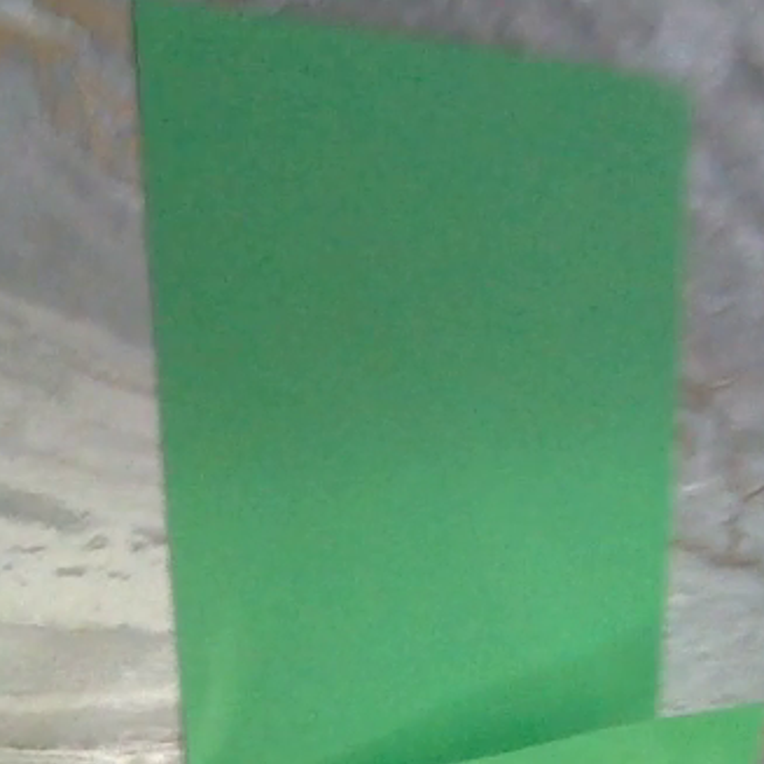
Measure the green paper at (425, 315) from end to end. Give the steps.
True span ≈ 10.5 cm
Edges: (410, 42), (452, 760)
Span in the image = √((452 − 410)² + (760 − 42)²) = 719 px
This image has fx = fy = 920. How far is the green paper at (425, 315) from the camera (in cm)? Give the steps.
Depth = focal length × true span / span in the image = 920 × 10.5 / 719 = 13.4 cm
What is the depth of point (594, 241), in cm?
14.9
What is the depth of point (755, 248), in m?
0.181
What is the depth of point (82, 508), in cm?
10.1
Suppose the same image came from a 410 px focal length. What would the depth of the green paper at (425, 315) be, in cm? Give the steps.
Depth = focal length × true span / span in the image = 410 × 10.5 / 719 = 6.0 cm
